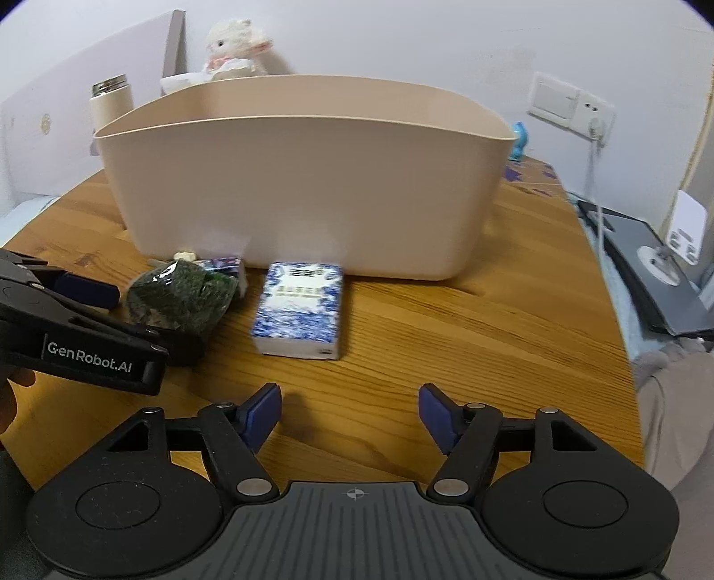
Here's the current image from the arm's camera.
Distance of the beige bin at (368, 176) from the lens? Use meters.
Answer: 0.168 meters
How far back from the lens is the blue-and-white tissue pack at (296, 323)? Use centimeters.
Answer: 18.0 centimeters
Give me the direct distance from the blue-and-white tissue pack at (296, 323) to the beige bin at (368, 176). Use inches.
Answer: 3.5 inches
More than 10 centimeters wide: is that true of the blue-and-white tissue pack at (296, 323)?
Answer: no
